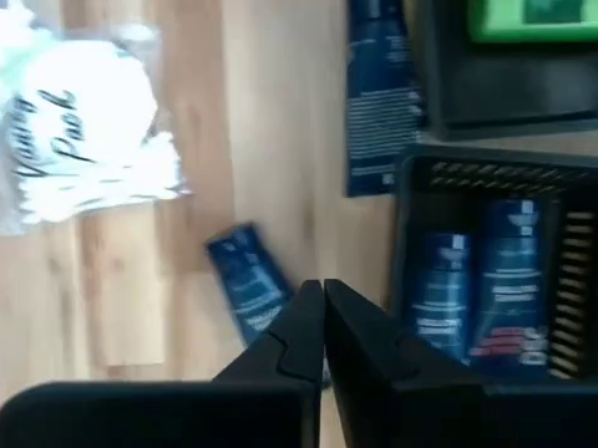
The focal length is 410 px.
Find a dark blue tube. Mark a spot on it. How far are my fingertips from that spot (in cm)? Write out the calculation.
Where the fingertips would meet: pixel (330, 294), depth: about 10.9 cm
Dark blue tube: pixel (247, 289), depth: about 19.8 cm
Ahead = object depth - fingertip depth = 19.8 - 10.9 = 8.9 cm
Right of the fingertips: about -3.2 cm
Down from the fingertips: about 1.3 cm
Straight-line distance = sqrt(ahead^2 + right^2 + down^2) = sqrt(8.9^2 + (-3.2)^2 + 1.3^2) = 9.5 cm
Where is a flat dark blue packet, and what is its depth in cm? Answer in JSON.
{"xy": [380, 105], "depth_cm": 19.6}
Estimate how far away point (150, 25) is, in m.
0.214
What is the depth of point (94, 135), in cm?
19.2
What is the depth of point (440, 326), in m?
0.190
